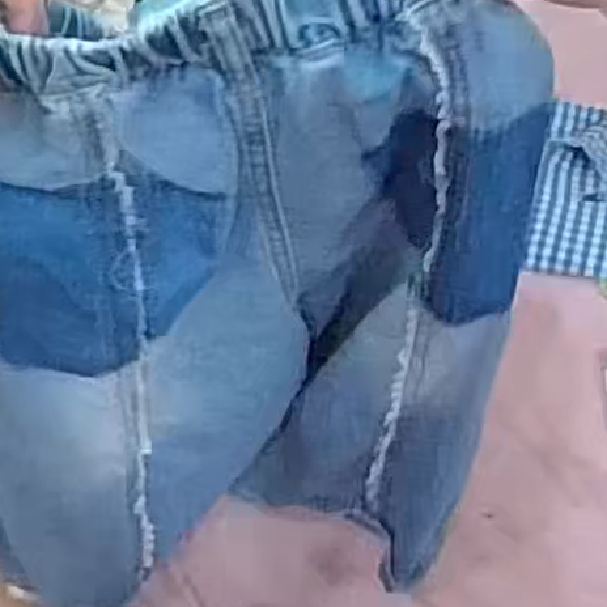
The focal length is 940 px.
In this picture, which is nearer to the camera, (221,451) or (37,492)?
(37,492)

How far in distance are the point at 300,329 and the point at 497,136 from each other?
219 millimetres

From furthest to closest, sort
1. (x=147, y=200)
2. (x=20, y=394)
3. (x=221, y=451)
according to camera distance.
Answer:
(x=221, y=451)
(x=20, y=394)
(x=147, y=200)

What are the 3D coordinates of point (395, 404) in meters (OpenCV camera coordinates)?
(0.053, 0.058, 0.557)

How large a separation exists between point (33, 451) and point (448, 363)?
236 millimetres

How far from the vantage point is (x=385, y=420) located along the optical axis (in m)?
0.572

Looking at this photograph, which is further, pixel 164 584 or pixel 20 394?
pixel 164 584

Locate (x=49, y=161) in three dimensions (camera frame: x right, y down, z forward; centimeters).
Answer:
(-11.1, -6.2, 39.8)

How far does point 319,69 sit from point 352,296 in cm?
22.4

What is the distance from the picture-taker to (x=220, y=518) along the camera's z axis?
2.529 ft

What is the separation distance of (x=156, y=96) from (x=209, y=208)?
0.068 metres

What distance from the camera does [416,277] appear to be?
473 millimetres

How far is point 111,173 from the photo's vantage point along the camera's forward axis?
1.354 ft

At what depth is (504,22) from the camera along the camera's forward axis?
35.3cm

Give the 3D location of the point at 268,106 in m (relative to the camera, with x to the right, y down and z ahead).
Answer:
(-0.015, -0.084, 0.395)

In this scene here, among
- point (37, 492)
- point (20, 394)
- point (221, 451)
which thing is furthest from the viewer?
point (221, 451)

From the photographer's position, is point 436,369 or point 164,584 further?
point 164,584

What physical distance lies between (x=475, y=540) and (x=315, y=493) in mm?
164

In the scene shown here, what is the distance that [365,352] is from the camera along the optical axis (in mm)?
548

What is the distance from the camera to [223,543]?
0.768 meters

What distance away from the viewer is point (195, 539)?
30.24 inches

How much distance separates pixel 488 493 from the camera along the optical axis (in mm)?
796

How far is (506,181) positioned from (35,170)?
20.5 cm
